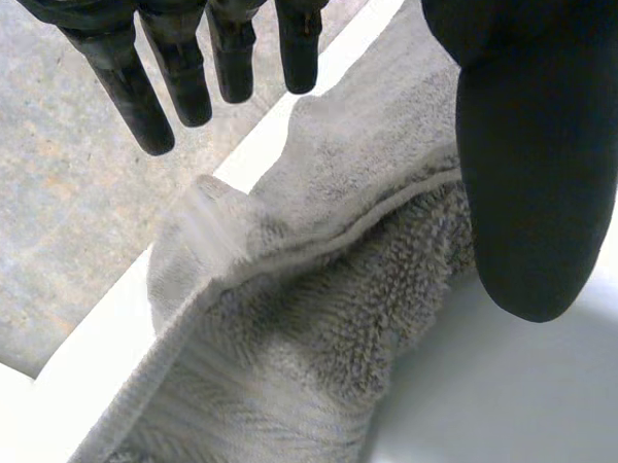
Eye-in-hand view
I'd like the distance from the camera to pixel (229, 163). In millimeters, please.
648 millimeters

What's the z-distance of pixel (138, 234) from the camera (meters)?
0.646 meters

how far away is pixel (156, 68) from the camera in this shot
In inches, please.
23.9 inches

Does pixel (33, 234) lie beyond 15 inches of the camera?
yes

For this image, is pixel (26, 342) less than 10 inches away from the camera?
no

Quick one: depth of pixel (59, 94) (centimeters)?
57.0 centimeters

